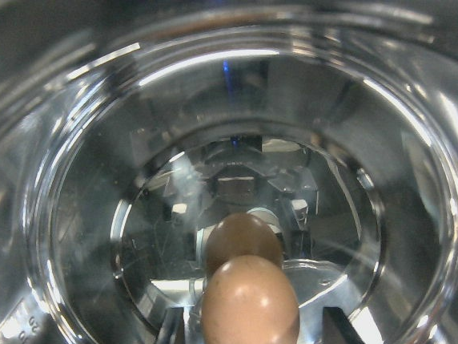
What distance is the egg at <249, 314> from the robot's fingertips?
3.1cm
